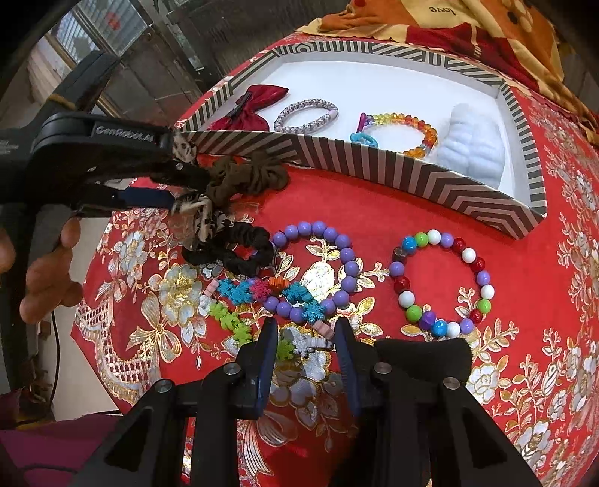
Point (164, 326) lies at roughly 0.160 metres from the camera.
As the crow flies, the red bow clip @ (247, 107) to the pale blue scrunchie @ (471, 150) is 0.220 metres.
The distance between the lens and the striped tray @ (337, 150) is 0.135 metres.
The brown scrunchie @ (247, 174) is at a depth of 0.159 metres.
